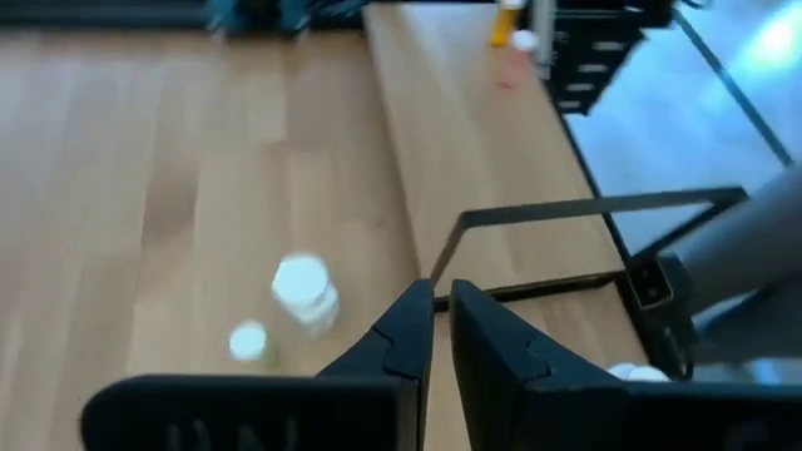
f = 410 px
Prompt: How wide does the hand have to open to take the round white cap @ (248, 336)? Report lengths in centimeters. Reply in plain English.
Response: Maybe 2.7 centimetres.

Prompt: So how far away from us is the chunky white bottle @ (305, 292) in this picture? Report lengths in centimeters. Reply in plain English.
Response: Approximately 30.2 centimetres.

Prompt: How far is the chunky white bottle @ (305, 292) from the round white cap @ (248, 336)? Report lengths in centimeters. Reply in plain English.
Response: Around 5.4 centimetres, point to point.

